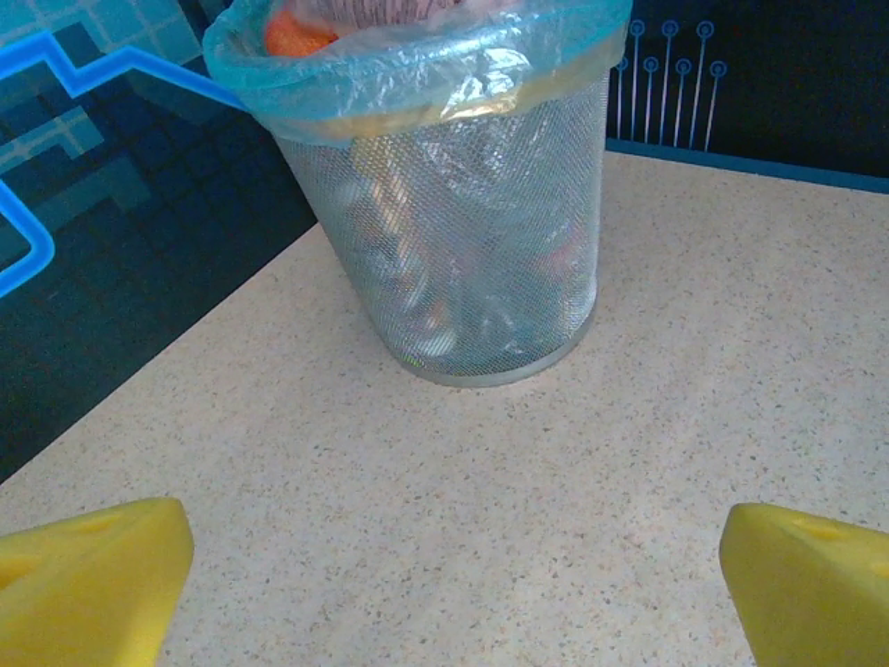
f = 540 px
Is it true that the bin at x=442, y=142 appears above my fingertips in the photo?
yes
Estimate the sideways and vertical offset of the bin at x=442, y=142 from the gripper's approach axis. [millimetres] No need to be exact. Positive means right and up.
-7, 33
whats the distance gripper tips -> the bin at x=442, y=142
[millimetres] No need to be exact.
233
